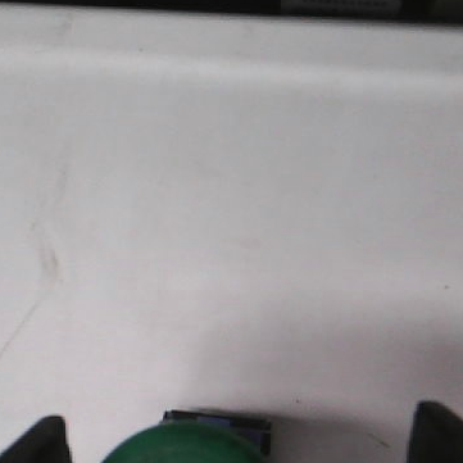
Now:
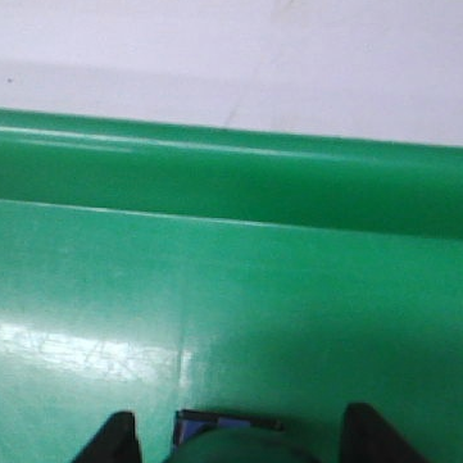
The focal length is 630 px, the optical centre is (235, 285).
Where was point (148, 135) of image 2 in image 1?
out of view
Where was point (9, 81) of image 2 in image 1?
out of view
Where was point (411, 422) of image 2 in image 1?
out of view
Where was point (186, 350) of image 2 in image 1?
out of view
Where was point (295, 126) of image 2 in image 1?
out of view
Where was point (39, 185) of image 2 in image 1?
out of view
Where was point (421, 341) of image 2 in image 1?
out of view
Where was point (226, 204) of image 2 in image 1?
out of view
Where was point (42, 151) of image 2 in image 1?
out of view
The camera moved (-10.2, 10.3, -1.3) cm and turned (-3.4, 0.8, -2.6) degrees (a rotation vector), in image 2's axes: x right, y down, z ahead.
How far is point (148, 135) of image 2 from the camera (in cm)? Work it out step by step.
Match in image 1: out of view, so can't triangulate
Depth by eye: about 17.7 cm
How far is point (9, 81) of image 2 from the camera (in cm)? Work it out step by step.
Match in image 1: out of view, so can't triangulate
Depth by eye: about 20.6 cm
